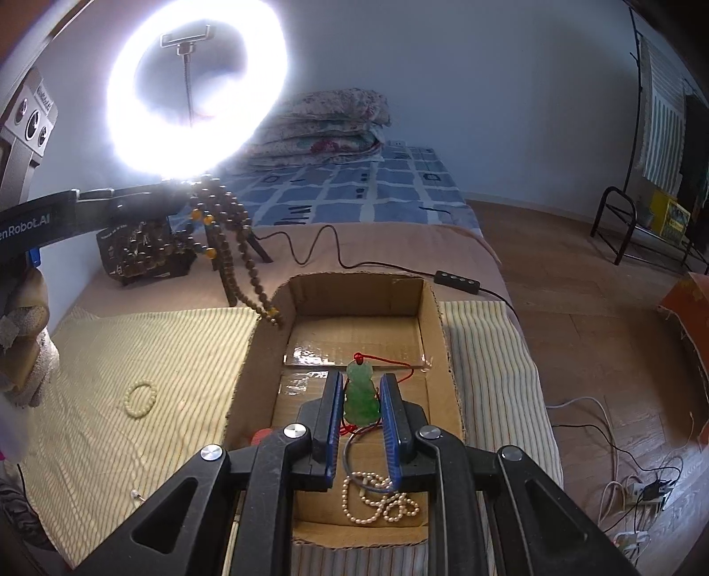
> How much more depth does the point at (x=434, y=254) have than the yellow striped cloth at (x=133, y=354)?
5.6 inches
> Compute the depth of the bed at (x=389, y=247) in camera coordinates.
18.7 inches
> How much distance separates the camera from the cardboard box at (x=253, y=377)?
9.3 inches
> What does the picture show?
A bedroom with jewelry and a cardboard box on a cloth-covered surface, a robot arm with bead strands, a green pendant between the gripper's jaws, and a lit ring light near a bed.
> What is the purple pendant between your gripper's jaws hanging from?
The pendant is green, with a red cord.
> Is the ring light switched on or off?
The ring light is switched on and glowing brightly.
